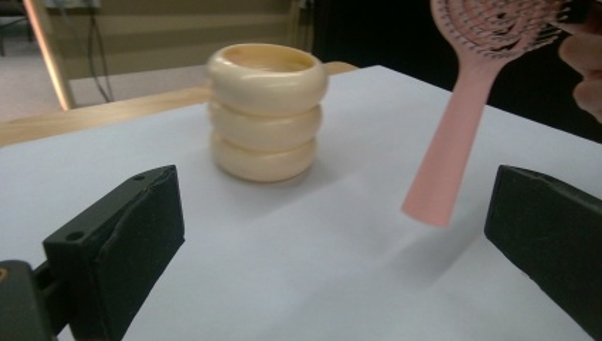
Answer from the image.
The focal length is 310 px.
If a scanner bar swept this photo starting at its right side, which would it pass over sooner, the cream ribbed cup or the hairbrush?
the hairbrush
If the hairbrush were stacked directly on top of the cream ribbed cup, which way would the hairbrush have to shift sideways in the image: right or left?
left
